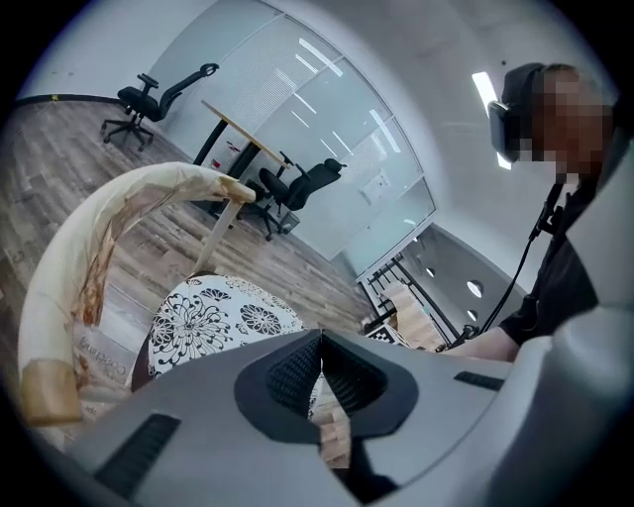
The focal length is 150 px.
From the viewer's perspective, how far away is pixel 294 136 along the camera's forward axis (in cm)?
162.9

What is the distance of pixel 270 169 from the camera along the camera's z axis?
1.789 metres

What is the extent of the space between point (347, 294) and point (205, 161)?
2768 mm

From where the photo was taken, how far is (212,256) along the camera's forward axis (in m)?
0.895

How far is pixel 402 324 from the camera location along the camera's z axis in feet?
4.335

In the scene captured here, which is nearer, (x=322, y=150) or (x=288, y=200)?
(x=288, y=200)

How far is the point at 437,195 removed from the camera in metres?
2.401

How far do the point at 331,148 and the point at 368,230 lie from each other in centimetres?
150.8

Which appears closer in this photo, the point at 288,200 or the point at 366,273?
the point at 288,200

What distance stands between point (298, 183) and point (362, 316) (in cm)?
197.3

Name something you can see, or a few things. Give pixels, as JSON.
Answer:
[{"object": "chair", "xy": [109, 228]}]

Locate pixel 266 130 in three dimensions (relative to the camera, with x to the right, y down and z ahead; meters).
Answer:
(-0.674, -1.594, 1.525)

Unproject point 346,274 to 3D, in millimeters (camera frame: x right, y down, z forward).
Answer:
(536, 406, 3006)

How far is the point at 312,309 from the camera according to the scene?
53.79 inches

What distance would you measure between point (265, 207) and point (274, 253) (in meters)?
0.612

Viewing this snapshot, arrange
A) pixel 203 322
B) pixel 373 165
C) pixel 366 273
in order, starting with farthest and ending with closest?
pixel 366 273
pixel 373 165
pixel 203 322

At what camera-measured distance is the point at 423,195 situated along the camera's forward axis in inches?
95.25

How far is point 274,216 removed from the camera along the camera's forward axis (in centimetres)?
201.8
